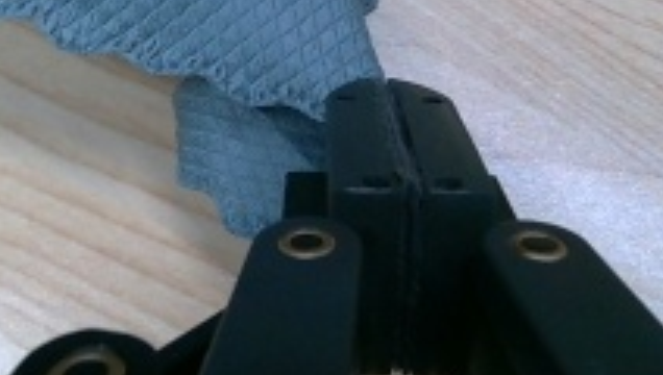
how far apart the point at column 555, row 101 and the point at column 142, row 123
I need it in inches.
It's about 3.2 in.
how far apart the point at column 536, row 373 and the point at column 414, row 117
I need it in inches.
It's about 1.7 in.
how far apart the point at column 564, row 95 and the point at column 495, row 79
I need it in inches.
It's about 0.5 in.
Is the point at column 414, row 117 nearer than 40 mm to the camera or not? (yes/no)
no
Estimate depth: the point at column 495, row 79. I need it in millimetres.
Roughly 134 mm.
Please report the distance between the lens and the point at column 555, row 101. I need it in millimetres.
Its depth is about 132 mm.
